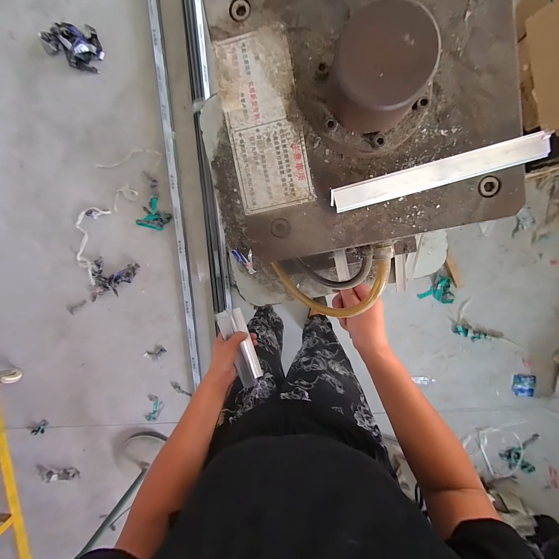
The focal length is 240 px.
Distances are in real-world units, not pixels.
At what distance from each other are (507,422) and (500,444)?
0.143 m

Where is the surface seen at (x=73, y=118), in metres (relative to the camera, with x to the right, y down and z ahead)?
(-1.111, -0.869, 1.283)

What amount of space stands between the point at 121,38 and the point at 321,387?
187.1cm

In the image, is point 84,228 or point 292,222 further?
point 84,228

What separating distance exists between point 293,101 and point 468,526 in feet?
1.381

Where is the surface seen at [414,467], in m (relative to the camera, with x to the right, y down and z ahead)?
(0.199, 0.278, 0.351)

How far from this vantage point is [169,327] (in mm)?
1446

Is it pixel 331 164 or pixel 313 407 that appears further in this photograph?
pixel 313 407

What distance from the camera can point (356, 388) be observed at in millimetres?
585

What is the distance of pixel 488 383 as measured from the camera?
4.501 feet

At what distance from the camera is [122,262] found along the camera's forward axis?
141.6 cm

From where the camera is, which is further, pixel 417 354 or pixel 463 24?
pixel 417 354

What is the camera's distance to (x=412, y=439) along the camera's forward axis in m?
0.343

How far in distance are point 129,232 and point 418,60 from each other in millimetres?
1553

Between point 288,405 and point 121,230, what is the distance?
1.403 meters

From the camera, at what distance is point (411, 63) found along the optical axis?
0.141m

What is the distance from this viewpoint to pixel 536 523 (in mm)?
1319

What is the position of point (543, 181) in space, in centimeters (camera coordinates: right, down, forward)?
(133.5, -49.7, 120.1)

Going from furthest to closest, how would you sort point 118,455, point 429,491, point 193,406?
point 118,455 > point 193,406 > point 429,491

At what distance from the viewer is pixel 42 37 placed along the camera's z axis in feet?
3.938

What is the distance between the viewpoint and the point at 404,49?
0.140 metres

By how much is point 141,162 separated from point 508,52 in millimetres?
1539

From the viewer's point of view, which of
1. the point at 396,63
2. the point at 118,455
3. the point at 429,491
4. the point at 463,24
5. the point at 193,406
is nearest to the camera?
the point at 396,63
